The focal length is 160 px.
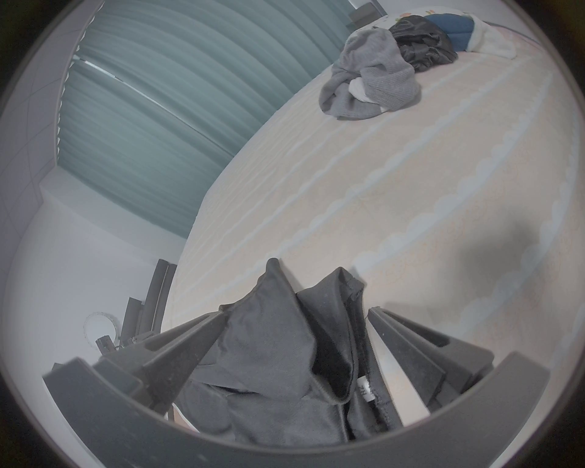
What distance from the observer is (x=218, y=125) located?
45.92 inches

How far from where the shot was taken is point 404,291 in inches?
3.86

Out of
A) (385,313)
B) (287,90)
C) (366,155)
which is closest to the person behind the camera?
(385,313)

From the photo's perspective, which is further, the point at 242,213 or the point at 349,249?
the point at 242,213

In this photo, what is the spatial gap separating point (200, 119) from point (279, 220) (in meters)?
1.548

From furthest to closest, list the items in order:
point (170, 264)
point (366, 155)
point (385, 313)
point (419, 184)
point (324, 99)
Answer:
point (170, 264) > point (324, 99) > point (366, 155) > point (419, 184) > point (385, 313)

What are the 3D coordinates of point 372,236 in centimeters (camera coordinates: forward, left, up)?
(13.4, -7.3, -0.2)

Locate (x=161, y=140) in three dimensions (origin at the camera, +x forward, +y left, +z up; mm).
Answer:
(1148, 1321, 947)

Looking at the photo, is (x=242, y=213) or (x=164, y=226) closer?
(x=242, y=213)

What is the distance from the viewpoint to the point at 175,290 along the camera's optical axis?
64.2cm

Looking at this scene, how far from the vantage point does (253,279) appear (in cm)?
23.1

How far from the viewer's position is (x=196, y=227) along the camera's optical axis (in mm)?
901

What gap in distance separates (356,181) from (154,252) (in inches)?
103.46

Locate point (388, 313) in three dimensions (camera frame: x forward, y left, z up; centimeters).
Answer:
(7.6, -5.5, -4.5)

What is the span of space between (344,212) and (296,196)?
0.098 meters

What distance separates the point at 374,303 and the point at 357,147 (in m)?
0.198

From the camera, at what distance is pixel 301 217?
21.6 cm

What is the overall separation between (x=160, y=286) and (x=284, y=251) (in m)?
2.338

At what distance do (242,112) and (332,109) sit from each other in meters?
1.281

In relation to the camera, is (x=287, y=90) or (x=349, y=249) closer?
(x=349, y=249)

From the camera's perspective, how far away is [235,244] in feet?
1.101

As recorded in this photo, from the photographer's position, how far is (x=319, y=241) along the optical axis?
0.176 meters

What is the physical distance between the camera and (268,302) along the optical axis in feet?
0.571
